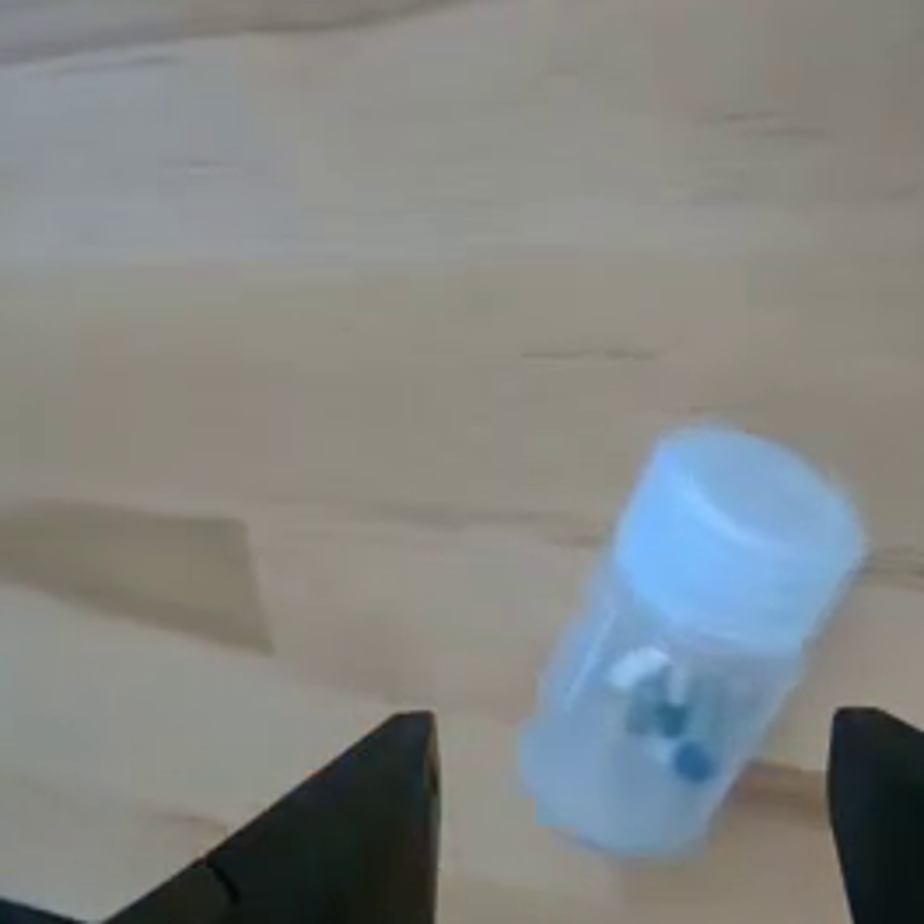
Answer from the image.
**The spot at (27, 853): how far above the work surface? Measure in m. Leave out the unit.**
0.00

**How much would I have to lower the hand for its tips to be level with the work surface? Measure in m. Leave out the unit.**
0.07

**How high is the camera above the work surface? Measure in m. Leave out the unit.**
0.15

